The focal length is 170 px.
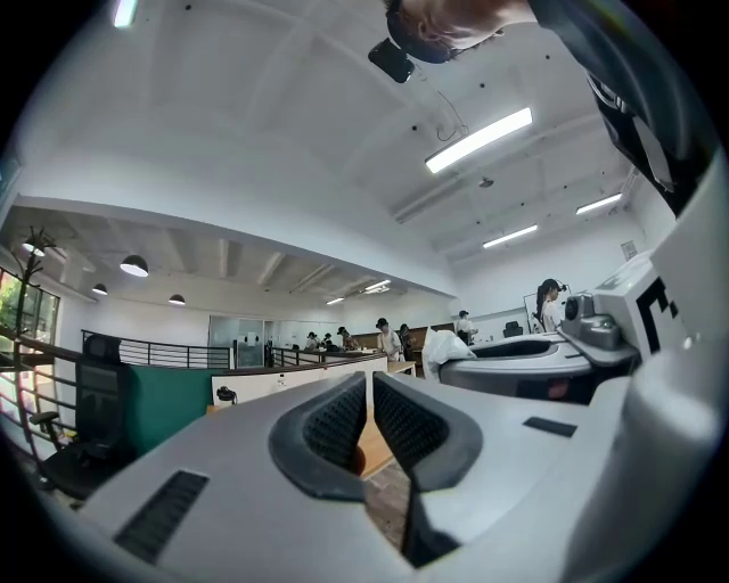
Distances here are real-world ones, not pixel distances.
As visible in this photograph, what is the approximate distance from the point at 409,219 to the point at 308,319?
4.780m

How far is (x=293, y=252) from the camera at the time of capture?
5.536 ft

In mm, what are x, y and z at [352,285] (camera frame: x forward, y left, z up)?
(5949, 426, 159)

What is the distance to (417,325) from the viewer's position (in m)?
5.549

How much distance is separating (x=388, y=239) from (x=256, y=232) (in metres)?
2.020

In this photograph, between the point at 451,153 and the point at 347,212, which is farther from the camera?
the point at 347,212

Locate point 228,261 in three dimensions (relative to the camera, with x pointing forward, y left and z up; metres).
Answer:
(4.284, 4.018, 0.841)

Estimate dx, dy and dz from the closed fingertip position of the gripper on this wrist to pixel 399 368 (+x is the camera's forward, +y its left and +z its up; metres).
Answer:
(2.301, -0.504, -1.118)

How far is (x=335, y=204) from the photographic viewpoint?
2159 mm

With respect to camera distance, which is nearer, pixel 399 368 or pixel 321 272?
pixel 399 368

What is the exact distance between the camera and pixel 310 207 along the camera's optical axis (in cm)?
186.2

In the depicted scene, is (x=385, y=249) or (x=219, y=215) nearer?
(x=219, y=215)

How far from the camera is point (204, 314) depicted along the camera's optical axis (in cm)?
454.2

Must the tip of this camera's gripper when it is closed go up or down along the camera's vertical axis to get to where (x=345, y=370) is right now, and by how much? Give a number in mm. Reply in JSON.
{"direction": "down", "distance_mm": 723}

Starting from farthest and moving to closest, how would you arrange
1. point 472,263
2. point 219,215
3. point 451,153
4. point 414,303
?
point 414,303 → point 472,263 → point 451,153 → point 219,215

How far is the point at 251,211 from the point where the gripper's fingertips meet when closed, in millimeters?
1835

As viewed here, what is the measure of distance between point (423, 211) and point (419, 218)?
50.4cm

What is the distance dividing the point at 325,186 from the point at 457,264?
4.299 m

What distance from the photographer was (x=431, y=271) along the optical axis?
3669 millimetres

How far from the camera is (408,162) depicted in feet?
7.213

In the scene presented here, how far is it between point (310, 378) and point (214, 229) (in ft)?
4.967

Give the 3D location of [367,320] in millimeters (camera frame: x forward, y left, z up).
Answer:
(6211, -92, -1123)

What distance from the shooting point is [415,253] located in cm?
335.2

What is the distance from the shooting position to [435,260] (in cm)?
405.2

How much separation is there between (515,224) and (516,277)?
4.384 ft

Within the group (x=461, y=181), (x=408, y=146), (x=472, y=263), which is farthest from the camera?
(x=472, y=263)

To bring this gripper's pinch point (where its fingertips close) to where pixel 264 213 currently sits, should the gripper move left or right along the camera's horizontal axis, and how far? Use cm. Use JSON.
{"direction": "left", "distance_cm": 97.9}
